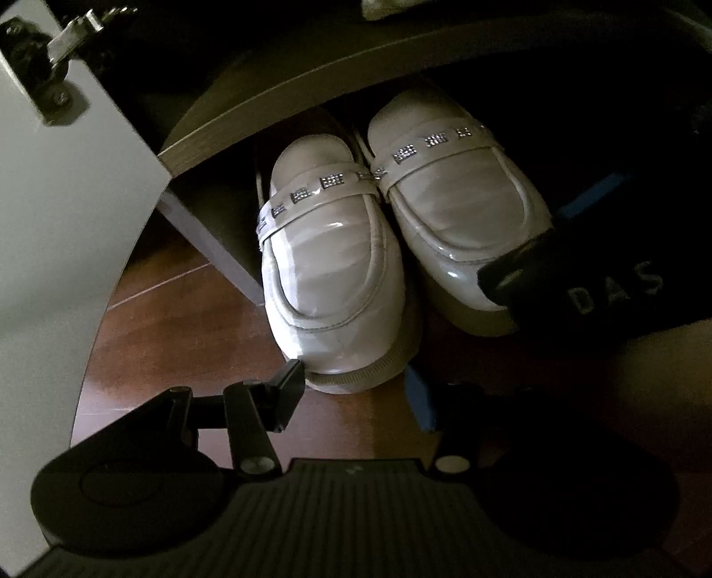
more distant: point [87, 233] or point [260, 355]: Point [260, 355].
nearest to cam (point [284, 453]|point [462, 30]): Point [462, 30].
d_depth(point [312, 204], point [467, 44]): 5.5 centimeters.
